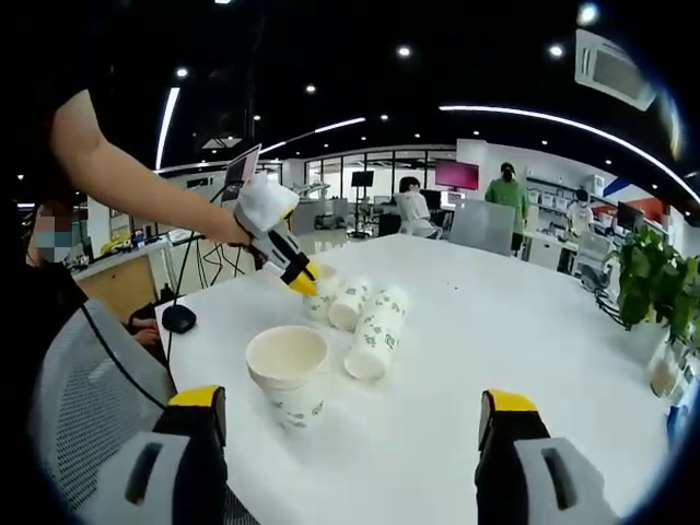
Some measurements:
true distance pixel (303, 364) to pixel (388, 275) (centimeters):
49.1
pixel (465, 187) to pixel (282, 384) dist (centimeters):
309.6
pixel (303, 364) range from camera (centimeters):
18.3
pixel (282, 384) distance to camera (centimeters):
15.9
